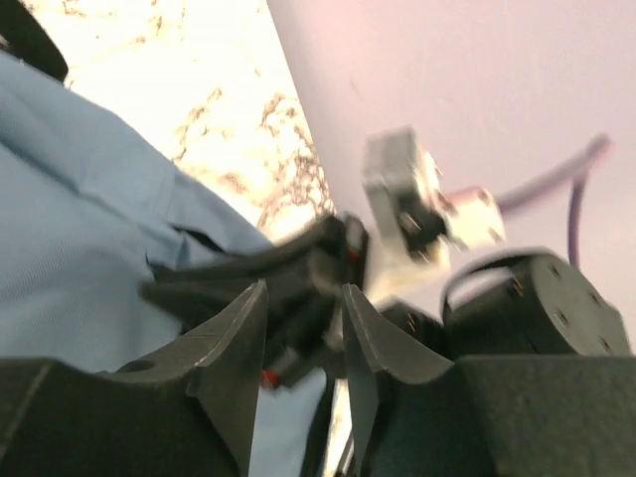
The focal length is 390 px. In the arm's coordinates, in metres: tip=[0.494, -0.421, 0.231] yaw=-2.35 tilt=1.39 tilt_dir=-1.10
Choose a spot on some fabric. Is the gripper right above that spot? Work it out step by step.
Fabric: pixel (93, 201)
Where the gripper would land: (81, 318)
Gap right in the image ≈ -0.005 m, after correcting for the viewing angle (in raw pixels, the point is right of the landing spot)
Gap up in the image ≈ 0.071 m
Image right, in the arm's axes = (cos(yaw), sin(yaw)) = (cos(-2.35), sin(-2.35)) = (-0.703, -0.711)
Image up, in the arm's axes = (-sin(yaw), cos(yaw)) = (0.711, -0.703)
Move = gap right × image right + gap up × image up = -0.005 × (-0.703, -0.711) + 0.071 × (0.711, -0.703) = (0.054, -0.046) m
New position = tip + move = (0.494, -0.421) + (0.054, -0.046) = (0.548, -0.467) m
Length of the move = √(0.054² + (-0.046)²) = 0.071 m
Lined up (within 0.02 m)? 0.071 ≥ 0.02, so no
